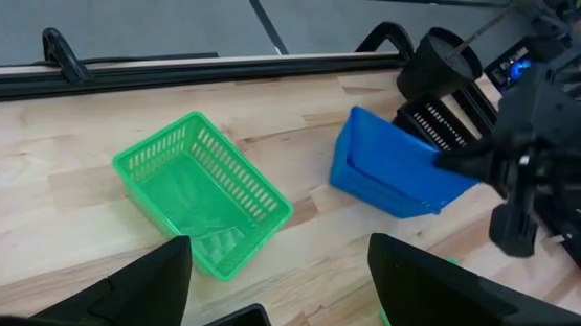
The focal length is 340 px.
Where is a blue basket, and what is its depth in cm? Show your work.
Pixel: (387, 166)
Edges: (336, 140), (450, 202)
Apparent span = √((450 - 336)² + (202 - 140)²) = 130 px
True span ≈ 16.3 cm
Depth = focal length × true span / apparent span = 340 × 16.3 / 130 = 42.6 cm
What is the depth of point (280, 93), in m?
0.509
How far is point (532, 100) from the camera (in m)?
0.282
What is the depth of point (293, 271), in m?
0.387
